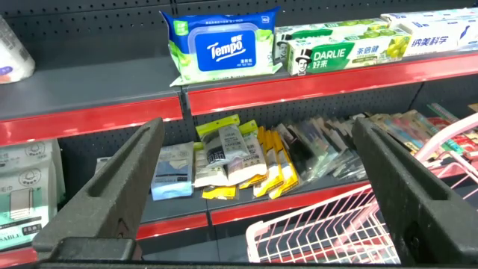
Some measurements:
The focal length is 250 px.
> If a plate must go to the right of both the green wipes pack and the green packet @ (321,54) in the image, which one must it go beside, the green packet @ (321,54) or the green wipes pack?
the green packet
> Would a robot that believes the green wipes pack is further right than the green packet @ (321,54) in this view be mistaken?
yes
